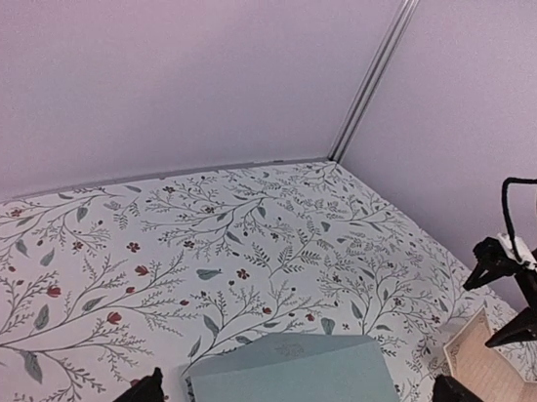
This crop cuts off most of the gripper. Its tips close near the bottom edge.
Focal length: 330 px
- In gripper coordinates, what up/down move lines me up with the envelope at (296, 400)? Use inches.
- 7.5 inches down.
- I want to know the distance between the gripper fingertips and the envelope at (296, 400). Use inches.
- 9.2 inches.
